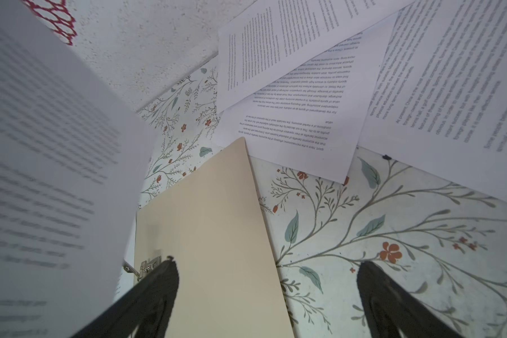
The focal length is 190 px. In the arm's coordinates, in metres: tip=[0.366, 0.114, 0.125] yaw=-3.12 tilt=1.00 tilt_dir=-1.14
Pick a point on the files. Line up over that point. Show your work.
Files: pixel (292, 117)
Where the gripper would land: (328, 262)
Offset right in the image ≈ -0.023 m
Offset up in the image ≈ 0.163 m
Image right, in the arm's axes = (cos(yaw), sin(yaw)) = (cos(-3.12), sin(-3.12)) = (-1.000, -0.022)
Image up, in the arm's axes = (-sin(yaw), cos(yaw)) = (0.022, -1.000)
Move = offset right * image right + offset up * image up = -0.023 * (-1.000, -0.022) + 0.163 * (0.022, -1.000) = (0.027, -0.162) m
Target = tip + move = (0.366, 0.114) + (0.027, -0.162) = (0.393, -0.048) m
Length of the move = sqrt(0.027^2 + (-0.162)^2) = 0.164 m
Lined up already (within 0.02 m)? 0.164 >= 0.02, so no
